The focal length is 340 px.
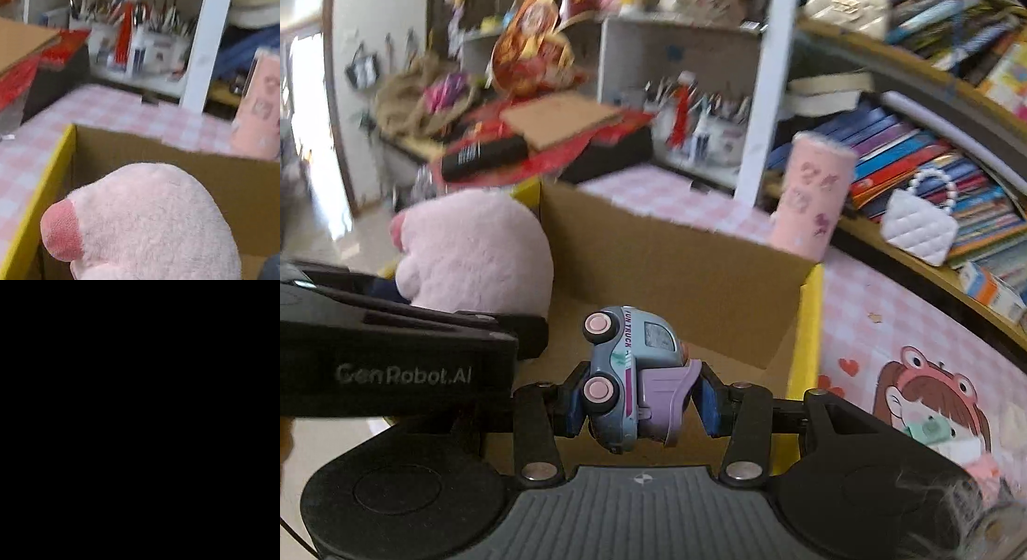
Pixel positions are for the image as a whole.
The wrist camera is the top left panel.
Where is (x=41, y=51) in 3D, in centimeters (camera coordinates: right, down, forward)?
(-18.6, -17.4, 61.2)

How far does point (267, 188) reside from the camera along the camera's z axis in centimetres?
28.3

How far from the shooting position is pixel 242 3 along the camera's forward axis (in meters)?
0.578

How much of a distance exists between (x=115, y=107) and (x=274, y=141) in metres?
0.279

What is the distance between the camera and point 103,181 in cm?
12.8

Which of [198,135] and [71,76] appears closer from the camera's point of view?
[198,135]

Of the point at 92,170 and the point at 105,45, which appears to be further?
the point at 105,45

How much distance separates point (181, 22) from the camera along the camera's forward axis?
0.800 meters

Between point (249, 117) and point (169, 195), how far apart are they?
0.413 meters

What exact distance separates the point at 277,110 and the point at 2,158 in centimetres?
39.8

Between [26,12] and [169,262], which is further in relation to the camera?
[26,12]

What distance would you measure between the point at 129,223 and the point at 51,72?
51.3 centimetres

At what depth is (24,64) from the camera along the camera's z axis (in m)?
0.579

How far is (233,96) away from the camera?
64.2 cm

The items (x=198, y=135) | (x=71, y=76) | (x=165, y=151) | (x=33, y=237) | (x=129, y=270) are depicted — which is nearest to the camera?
(x=129, y=270)

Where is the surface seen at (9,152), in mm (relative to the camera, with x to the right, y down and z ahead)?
(-179, 12, 438)

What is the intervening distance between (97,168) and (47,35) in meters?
0.452

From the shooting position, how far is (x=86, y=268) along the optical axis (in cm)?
11.2

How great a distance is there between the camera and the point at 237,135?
52.8cm

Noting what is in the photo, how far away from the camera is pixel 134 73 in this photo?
73.5cm

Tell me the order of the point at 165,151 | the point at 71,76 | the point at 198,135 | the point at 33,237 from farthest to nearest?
the point at 71,76 > the point at 198,135 > the point at 165,151 > the point at 33,237

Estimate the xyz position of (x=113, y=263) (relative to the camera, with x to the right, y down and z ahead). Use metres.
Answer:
(-0.010, 0.043, 0.112)

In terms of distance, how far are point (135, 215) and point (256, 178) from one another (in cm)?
19.3
